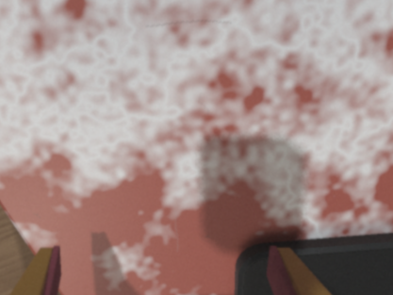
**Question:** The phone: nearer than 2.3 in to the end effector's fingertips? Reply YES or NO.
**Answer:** NO

